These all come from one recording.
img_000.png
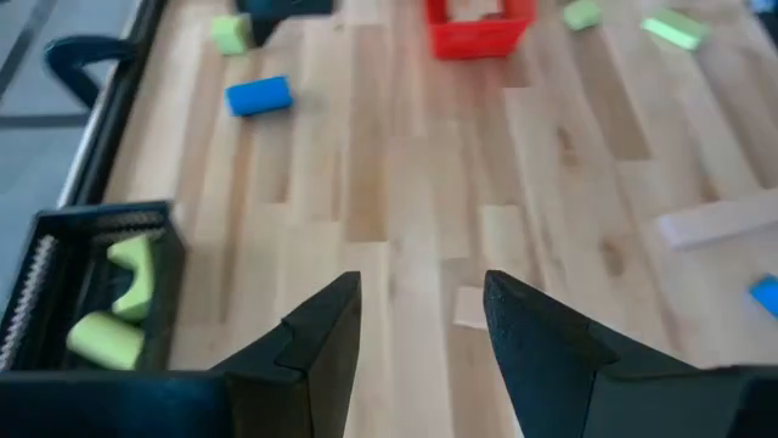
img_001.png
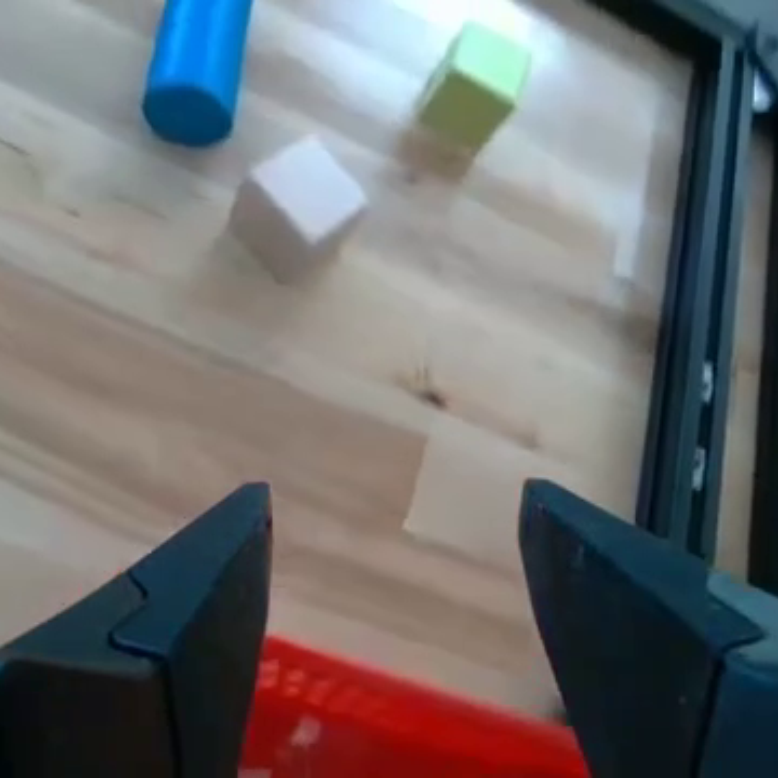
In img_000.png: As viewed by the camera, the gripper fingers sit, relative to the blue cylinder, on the right.
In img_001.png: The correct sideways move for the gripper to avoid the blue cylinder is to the right.
